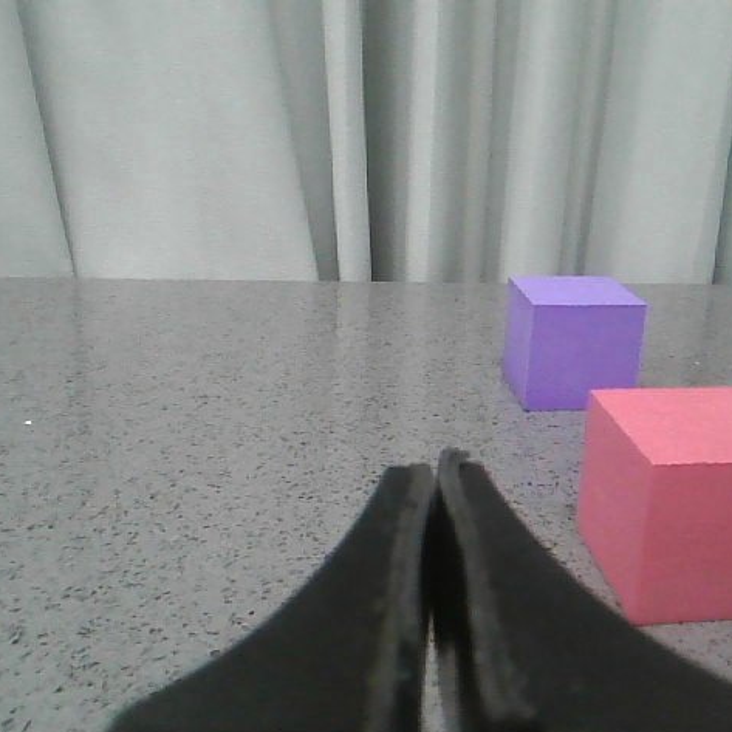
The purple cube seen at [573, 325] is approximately 7.8 cm in width.
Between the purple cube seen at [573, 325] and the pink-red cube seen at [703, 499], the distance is 16.7 cm.
